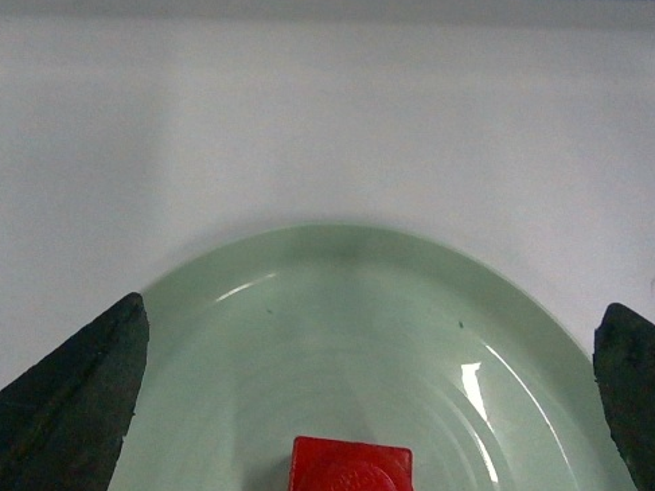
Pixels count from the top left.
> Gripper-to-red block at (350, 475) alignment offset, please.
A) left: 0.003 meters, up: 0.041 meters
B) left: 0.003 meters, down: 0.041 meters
B)
